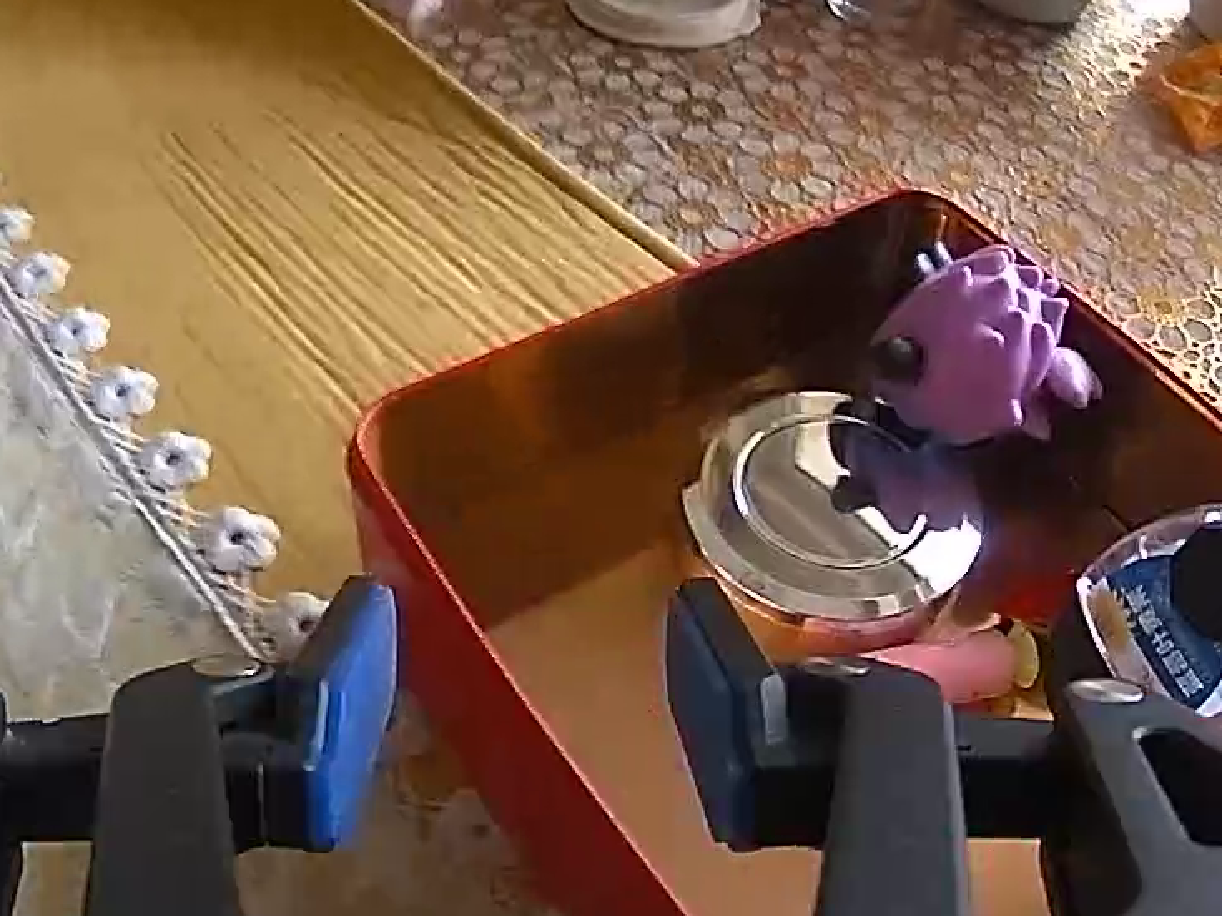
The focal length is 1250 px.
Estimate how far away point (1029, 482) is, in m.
0.326
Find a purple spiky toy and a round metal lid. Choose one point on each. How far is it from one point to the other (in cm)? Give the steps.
Purple spiky toy: at (971, 361), depth ≈ 28.1 cm
Round metal lid: at (813, 511), depth ≈ 29.0 cm
Offset in the image plane ≈ 5.1 cm
Depth offset = 29.0 − 28.1 = 0.9 cm
Total distance = √(offset in the image plane² + depth offset²) = √(5.1² + 0.9²) = 5.2 cm
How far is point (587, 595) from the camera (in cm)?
30.7
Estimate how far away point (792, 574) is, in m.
0.276
